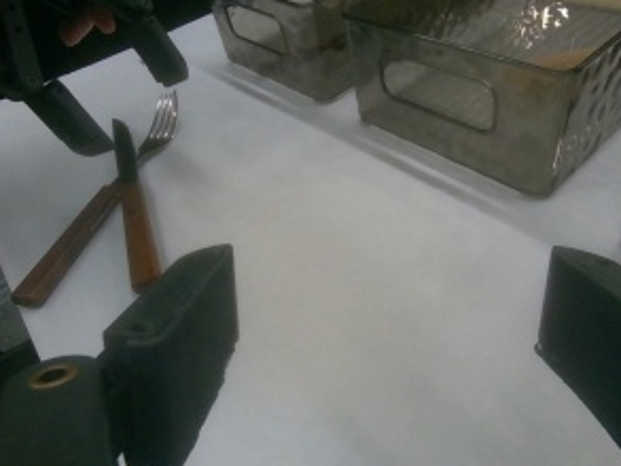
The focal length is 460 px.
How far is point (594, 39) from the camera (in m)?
0.367
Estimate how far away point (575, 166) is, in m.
0.258
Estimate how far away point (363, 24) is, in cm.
27.1
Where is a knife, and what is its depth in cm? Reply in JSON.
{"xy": [147, 259], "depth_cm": 25.7}
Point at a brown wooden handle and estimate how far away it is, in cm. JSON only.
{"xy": [30, 295], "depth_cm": 25.0}
